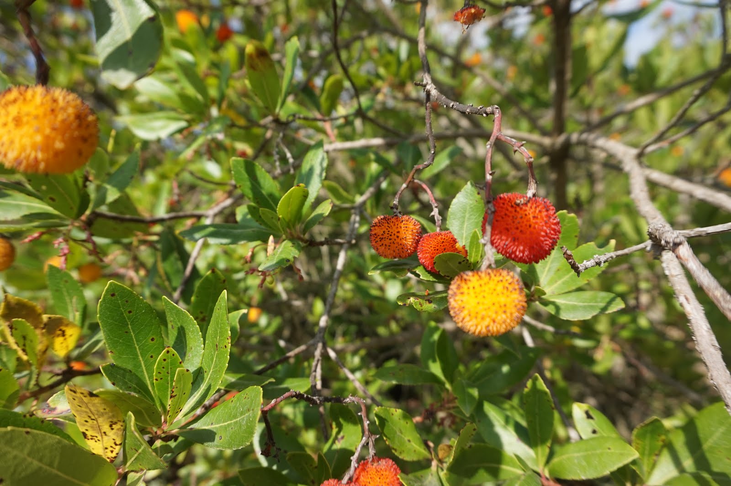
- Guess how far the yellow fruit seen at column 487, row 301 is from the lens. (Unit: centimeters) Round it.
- approximately 13 cm
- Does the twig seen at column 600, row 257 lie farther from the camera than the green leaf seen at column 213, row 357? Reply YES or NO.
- NO
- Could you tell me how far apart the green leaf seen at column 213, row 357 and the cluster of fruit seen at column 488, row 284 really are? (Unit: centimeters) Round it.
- approximately 9 cm
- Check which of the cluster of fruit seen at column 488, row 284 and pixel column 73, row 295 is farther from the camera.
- pixel column 73, row 295
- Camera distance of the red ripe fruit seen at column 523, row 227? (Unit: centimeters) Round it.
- approximately 14 cm
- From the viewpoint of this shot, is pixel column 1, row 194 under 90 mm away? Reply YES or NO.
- NO
